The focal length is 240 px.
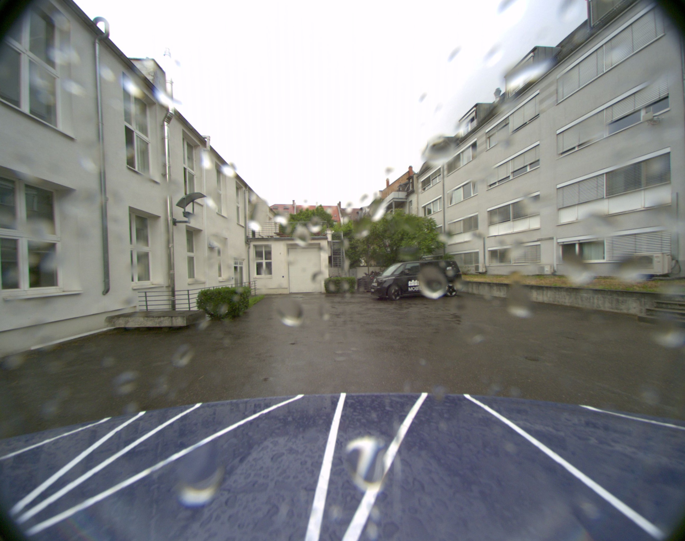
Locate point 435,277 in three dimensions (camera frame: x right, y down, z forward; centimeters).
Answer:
(453, 23, 1191)

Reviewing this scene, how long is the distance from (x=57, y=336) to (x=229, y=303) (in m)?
3.47

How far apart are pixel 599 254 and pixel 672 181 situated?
154 inches

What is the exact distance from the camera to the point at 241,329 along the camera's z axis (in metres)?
6.75

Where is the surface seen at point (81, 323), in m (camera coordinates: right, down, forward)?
(-6.24, 1.19, 5.72)

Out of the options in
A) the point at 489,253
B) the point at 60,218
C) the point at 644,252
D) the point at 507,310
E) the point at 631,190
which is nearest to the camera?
the point at 60,218

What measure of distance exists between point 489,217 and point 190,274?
20.5 m

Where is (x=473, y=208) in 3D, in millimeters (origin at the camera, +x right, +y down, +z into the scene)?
(10996, -5476, 20380)

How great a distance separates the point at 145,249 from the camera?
8.23 meters

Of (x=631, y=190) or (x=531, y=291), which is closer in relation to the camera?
(x=531, y=291)

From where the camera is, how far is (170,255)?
865 cm

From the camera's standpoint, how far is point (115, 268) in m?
6.62

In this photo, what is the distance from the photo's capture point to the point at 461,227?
22106 millimetres

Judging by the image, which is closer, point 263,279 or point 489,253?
point 263,279

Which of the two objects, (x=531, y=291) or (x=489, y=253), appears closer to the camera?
(x=531, y=291)

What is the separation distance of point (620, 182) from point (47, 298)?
21.0m

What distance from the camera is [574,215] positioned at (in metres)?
13.0

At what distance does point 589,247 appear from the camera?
12.6m

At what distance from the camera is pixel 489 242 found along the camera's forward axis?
1880 cm

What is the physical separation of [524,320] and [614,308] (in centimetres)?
247

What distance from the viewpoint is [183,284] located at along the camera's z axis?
31.5ft

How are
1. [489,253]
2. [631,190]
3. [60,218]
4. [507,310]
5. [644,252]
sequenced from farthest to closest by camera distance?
1. [489,253]
2. [631,190]
3. [644,252]
4. [507,310]
5. [60,218]

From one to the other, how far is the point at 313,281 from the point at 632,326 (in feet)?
50.6
